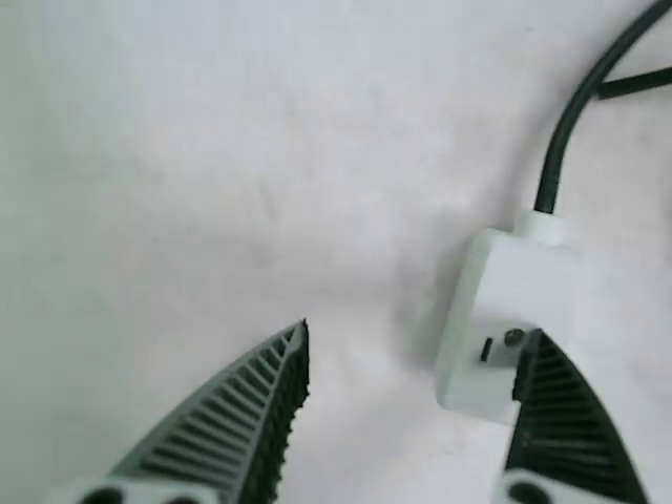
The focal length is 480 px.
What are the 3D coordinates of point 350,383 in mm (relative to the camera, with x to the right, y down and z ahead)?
(7, 39, 136)

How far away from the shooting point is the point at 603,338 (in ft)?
0.415

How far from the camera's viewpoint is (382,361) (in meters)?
0.133

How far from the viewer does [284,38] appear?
110 millimetres

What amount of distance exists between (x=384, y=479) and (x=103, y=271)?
4.02 inches

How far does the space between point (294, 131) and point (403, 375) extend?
0.073 meters

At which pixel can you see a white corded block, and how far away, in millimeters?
(513,306), 118 millimeters

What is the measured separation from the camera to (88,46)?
0.373ft

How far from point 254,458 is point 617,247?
0.099m

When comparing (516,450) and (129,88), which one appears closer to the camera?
(516,450)

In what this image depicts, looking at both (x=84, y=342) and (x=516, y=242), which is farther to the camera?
(x=84, y=342)

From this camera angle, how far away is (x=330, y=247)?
4.89 inches

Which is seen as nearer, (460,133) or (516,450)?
(516,450)

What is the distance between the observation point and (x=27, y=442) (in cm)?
15.1

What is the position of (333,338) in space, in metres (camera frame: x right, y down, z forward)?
(0.002, 0.026, 0.132)

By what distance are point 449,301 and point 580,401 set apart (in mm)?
41

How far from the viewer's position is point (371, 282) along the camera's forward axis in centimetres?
12.7

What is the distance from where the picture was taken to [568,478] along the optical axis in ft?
0.269
